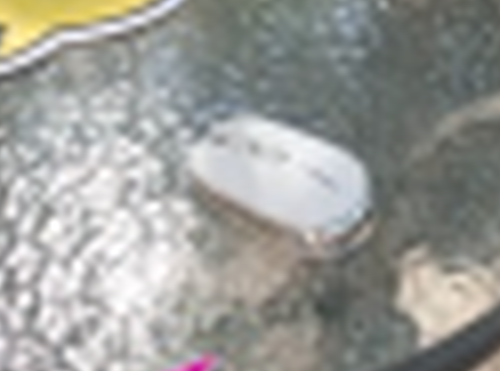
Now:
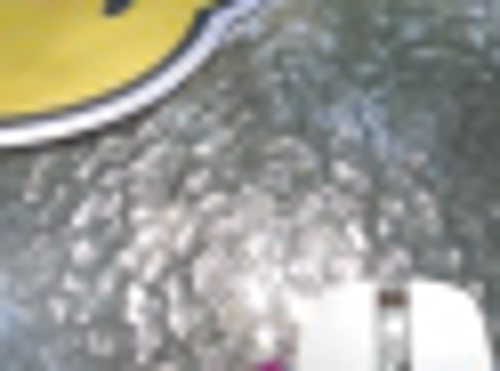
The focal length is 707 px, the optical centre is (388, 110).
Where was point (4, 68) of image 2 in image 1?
[57, 1]
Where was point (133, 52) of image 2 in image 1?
out of view
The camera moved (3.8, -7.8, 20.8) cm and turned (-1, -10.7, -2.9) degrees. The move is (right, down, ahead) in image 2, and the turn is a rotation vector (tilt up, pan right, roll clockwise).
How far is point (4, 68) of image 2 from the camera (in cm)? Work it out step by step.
Match in image 1: (57, 1)
Lens distortion: too large to triangulate
Depth: about 30.3 cm
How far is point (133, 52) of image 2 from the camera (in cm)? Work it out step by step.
Match in image 1: out of view, so can't triangulate
Depth: about 31.2 cm
